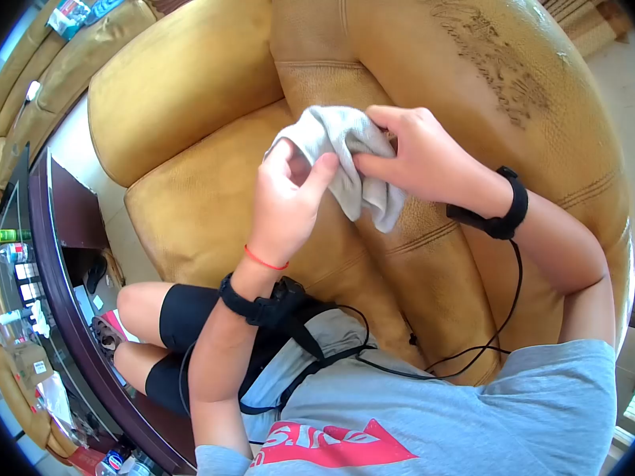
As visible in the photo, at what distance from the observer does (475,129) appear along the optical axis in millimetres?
239

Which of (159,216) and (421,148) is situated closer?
(421,148)

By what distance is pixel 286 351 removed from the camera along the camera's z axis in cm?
39.4

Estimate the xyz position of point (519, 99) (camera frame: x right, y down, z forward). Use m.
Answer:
(0.231, -0.160, 0.171)

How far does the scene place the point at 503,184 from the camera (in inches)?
6.53

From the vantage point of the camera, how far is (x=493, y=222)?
0.189 m

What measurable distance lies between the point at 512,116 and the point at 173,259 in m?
0.718

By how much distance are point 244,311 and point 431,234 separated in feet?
1.165

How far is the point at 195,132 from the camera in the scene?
540 millimetres

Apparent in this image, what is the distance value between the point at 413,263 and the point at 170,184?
1.965 ft

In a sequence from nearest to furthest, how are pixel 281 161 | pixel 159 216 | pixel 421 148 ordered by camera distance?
1. pixel 421 148
2. pixel 281 161
3. pixel 159 216

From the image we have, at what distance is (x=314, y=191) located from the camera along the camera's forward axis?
22.3cm

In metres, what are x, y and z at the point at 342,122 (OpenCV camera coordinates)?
(0.024, -0.115, 0.221)

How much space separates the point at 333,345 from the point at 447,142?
38.6 centimetres

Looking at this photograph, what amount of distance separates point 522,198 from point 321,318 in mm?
385

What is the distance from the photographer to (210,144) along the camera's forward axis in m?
0.552

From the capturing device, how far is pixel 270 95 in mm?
564

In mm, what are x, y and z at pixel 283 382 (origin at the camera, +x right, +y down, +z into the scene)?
(-63, 260, 380)

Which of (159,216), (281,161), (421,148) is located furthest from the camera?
(159,216)

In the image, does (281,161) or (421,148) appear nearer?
(421,148)

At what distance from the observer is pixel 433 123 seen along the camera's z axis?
0.183m

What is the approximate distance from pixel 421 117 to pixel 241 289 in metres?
0.235
